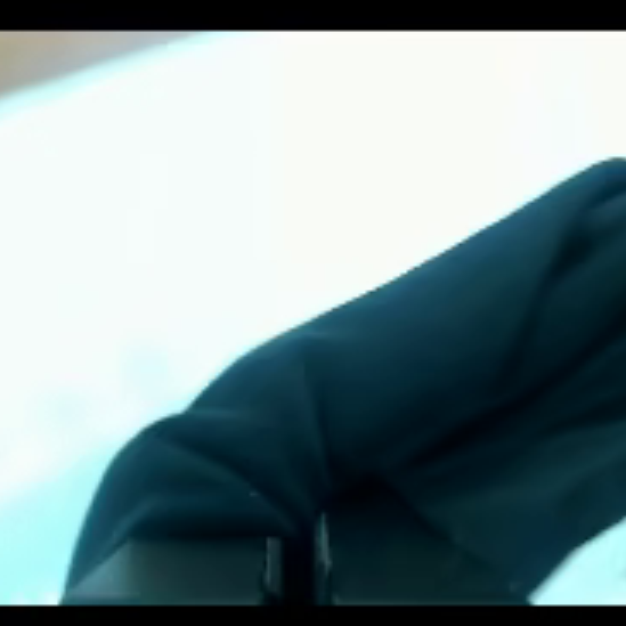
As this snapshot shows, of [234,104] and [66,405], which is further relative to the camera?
[234,104]

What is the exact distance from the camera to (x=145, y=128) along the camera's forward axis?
0.818 m

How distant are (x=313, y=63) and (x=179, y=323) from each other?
0.365m

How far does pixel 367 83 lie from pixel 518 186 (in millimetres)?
200

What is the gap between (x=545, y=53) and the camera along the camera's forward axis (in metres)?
1.002

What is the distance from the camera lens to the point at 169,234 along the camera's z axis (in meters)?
0.760

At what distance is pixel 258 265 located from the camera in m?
0.764

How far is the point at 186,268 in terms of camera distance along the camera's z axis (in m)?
0.745

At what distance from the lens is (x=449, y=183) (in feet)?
2.837

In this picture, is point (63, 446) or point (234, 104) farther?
point (234, 104)

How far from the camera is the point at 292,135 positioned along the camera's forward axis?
2.802 feet

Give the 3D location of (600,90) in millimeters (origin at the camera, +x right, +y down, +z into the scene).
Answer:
(343, -266, 989)

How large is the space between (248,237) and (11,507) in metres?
0.320

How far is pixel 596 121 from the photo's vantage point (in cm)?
96.1

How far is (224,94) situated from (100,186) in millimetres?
178

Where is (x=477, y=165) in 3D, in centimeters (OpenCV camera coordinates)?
(17.6, -15.8, 88.6)

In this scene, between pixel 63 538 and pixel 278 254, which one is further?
pixel 278 254

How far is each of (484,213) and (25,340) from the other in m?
0.467

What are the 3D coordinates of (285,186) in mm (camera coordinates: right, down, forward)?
(-27, -125, 818)

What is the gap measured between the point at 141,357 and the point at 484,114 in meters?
0.485

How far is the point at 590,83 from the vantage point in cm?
99.2
